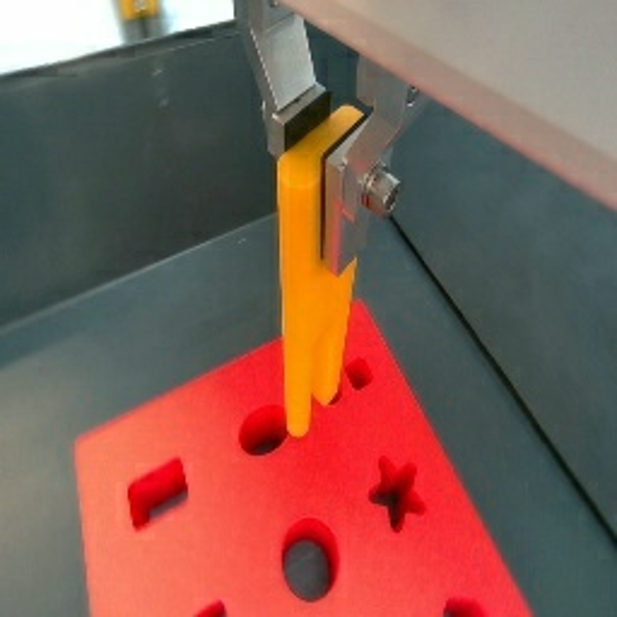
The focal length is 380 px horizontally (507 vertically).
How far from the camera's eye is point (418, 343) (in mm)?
364

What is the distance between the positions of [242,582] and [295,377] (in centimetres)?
10.3

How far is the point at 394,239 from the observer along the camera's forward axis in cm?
42.7

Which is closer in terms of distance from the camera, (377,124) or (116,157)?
(377,124)

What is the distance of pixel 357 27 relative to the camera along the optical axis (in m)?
0.080

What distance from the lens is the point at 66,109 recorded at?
0.300m

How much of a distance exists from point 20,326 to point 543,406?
47.4 centimetres

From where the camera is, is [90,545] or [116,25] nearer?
[90,545]

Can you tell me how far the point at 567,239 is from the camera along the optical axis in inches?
12.51

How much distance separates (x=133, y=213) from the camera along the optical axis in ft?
1.177

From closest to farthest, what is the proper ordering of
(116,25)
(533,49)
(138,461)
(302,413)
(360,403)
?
(533,49)
(302,413)
(138,461)
(360,403)
(116,25)

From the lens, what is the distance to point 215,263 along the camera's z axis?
1.297 ft

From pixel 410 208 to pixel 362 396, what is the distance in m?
0.206

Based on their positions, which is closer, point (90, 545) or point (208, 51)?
point (90, 545)

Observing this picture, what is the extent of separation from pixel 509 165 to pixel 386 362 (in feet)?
0.638

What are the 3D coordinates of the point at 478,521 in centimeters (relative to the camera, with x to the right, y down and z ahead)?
(11.5, 10.5, 24.3)

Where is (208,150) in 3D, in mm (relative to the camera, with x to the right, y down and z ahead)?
(-91, -116, 367)

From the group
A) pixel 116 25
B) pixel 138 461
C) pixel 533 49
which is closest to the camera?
pixel 533 49

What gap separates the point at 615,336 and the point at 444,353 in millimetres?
130

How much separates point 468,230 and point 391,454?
0.205 meters

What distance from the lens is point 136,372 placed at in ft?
1.093

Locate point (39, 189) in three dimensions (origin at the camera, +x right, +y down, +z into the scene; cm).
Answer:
(-22.0, -7.5, 31.2)

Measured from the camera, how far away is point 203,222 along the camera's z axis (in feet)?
1.306
